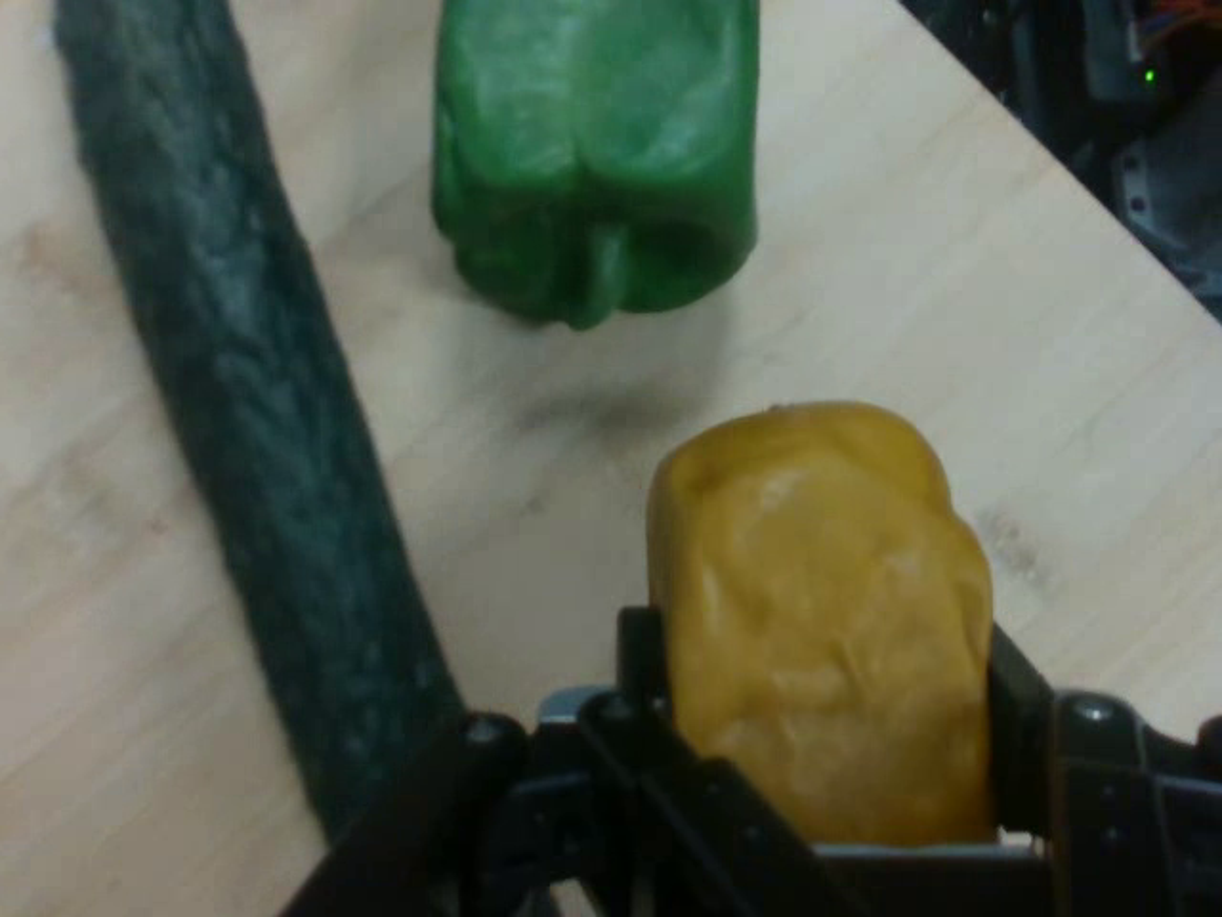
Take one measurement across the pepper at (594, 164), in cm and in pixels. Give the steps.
Real size ≈ 6.0 cm
Endpoints: (434, 164), (753, 164)
Size in the image = 753 − 434 = 319 px
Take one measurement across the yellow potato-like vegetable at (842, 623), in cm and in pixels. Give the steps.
Real size ≈ 4.3 cm
Endpoints: (668, 626), (990, 622)
Size in the image = √((990 − 668)² + (626 − 622)²) = 322 px
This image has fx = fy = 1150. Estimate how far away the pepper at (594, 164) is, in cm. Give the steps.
Distance from the camera = focal length × real size / size in the image = 1150 × 6.0 / 319 = 21.6 cm
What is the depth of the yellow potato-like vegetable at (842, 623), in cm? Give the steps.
Distance from the camera = focal length × real size / size in the image = 1150 × 4.3 / 322 = 15.4 cm
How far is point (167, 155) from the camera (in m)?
0.241
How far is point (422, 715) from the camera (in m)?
0.231
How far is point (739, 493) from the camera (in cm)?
15.9
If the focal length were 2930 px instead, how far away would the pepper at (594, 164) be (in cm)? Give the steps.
Distance from the camera = focal length × real size / size in the image = 2930 × 6.0 / 319 = 55.1 cm
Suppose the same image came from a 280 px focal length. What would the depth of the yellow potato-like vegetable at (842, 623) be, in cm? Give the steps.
Distance from the camera = focal length × real size / size in the image = 280 × 4.3 / 322 = 3.7 cm
